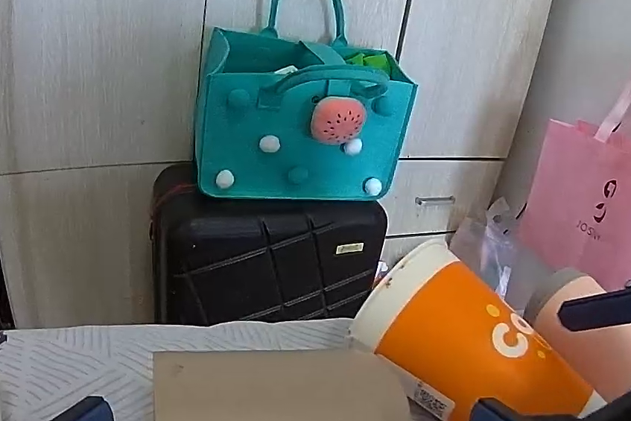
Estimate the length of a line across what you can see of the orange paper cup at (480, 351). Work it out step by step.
Real size ≈ 6.8 cm
Endpoints: (426, 408), (517, 314)
Apparent size = √((517 − 426)² + (408 − 314)²) = 131 px
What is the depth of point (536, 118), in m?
1.070
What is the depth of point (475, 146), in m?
1.110
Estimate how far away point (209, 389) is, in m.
0.202
